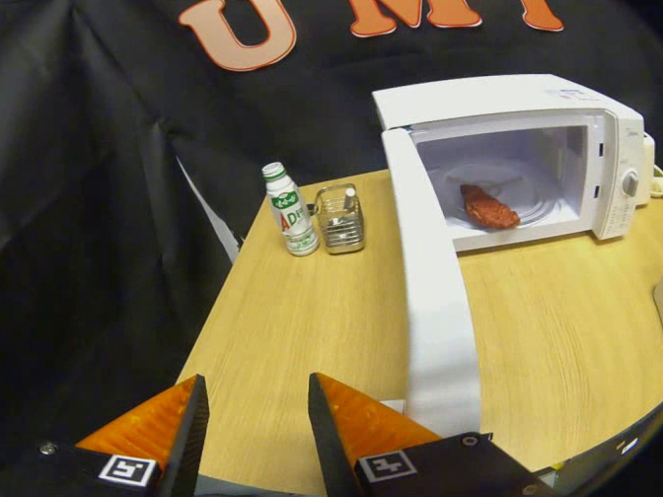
Q1. Quick one: depth of the wooden counter at (322, 323)?
(1) 470 mm
(2) 45 mm
(3) 99 mm
(4) 215 mm
A1. (1) 470 mm

Q2. From this vantage point, how far off is the turntable plate at (514, 187)?
(1) 144 mm
(2) 222 mm
(3) 523 mm
(4) 341 mm
A2. (3) 523 mm

Q3. The point at (460, 40) and the point at (207, 196): which is further from the camera?
(1) the point at (207, 196)
(2) the point at (460, 40)
A3. (1) the point at (207, 196)

Q4. i need the depth for the point at (182, 202)
(1) 1870 mm
(2) 461 mm
(3) 928 mm
(4) 3767 mm
A4. (3) 928 mm

Q5. Depth check: which is nearer the camera, the small white bottle at (290, 209) or the point at (146, 51)?
(1) the point at (146, 51)
(2) the small white bottle at (290, 209)
A5. (2) the small white bottle at (290, 209)

